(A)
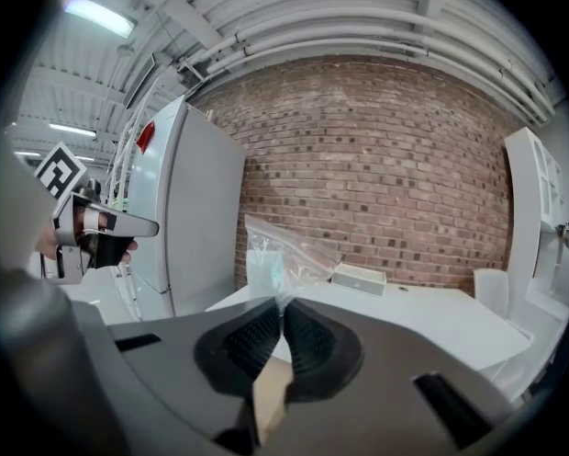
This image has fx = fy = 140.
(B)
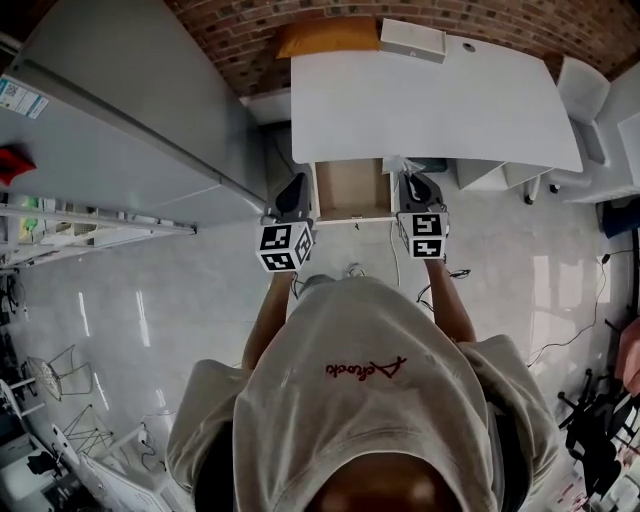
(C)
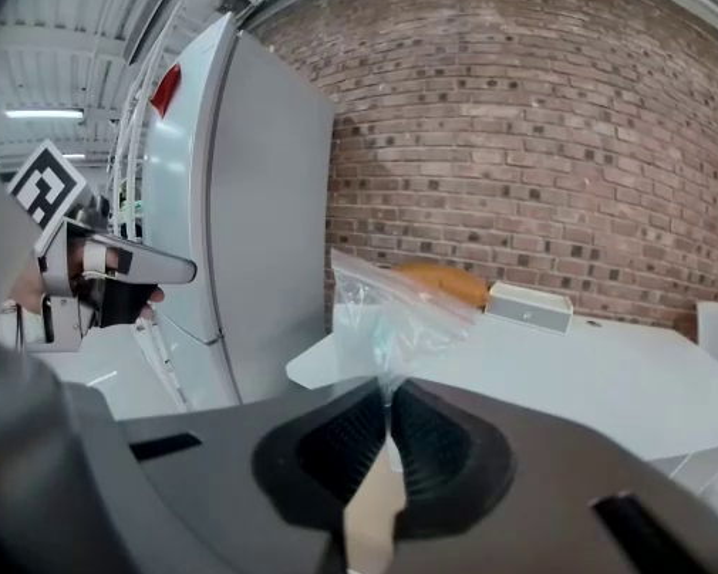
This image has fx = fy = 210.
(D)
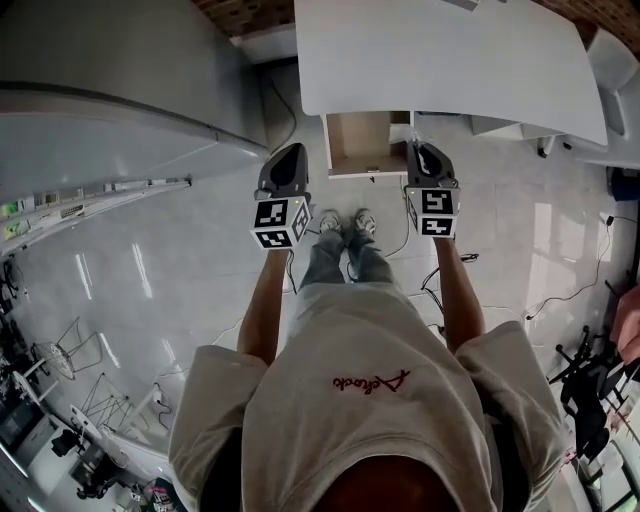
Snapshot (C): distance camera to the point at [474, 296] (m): 0.559
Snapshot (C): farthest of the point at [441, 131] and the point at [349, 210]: point at [349, 210]
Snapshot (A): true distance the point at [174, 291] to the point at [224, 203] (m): 0.535
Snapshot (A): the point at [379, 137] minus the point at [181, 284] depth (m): 0.111
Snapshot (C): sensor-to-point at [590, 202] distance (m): 0.438
